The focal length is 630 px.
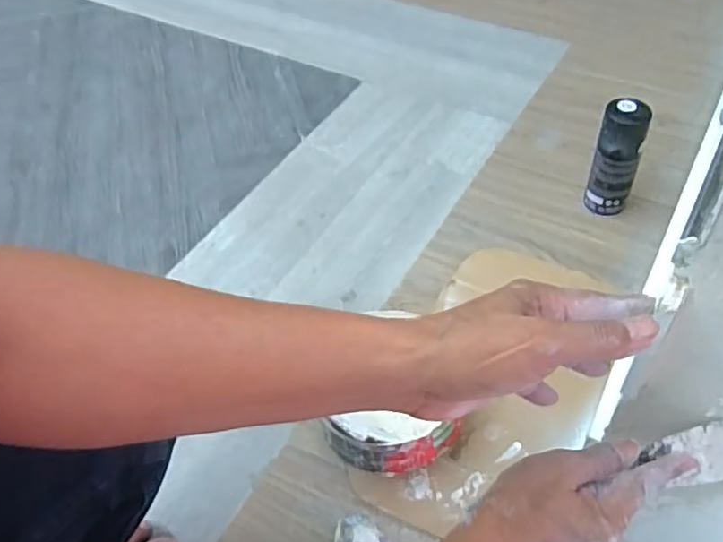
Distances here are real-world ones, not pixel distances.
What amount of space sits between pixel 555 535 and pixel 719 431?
139 mm

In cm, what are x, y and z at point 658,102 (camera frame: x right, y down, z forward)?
(53.7, -30.3, 111.1)

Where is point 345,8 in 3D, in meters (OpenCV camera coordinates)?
(-0.028, -0.555, 1.401)

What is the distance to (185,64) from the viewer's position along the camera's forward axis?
1333mm

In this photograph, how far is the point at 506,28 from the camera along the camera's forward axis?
4.242 feet

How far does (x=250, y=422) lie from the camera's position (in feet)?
1.127

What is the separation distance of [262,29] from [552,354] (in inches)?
49.45

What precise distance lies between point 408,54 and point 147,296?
103.6cm

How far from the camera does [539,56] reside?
47.13 inches

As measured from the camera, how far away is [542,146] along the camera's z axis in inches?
41.30

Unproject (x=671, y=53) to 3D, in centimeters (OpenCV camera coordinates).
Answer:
(60.5, -42.3, 120.4)

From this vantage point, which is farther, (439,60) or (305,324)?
(439,60)

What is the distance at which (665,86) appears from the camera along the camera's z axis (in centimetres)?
114.4

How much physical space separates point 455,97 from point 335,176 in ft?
0.949

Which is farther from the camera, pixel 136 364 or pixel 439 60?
pixel 439 60

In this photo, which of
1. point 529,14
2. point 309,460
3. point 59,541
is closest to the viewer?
point 59,541

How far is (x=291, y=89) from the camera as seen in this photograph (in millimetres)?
1226

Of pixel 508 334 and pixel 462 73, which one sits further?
pixel 462 73

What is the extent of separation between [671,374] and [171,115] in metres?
1.047

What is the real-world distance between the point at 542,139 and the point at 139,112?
29.77 inches

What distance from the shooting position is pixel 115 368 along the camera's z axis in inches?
12.34

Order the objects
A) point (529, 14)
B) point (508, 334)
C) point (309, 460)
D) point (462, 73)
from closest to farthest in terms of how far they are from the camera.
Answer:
point (508, 334) → point (309, 460) → point (462, 73) → point (529, 14)

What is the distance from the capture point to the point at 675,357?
0.389 meters
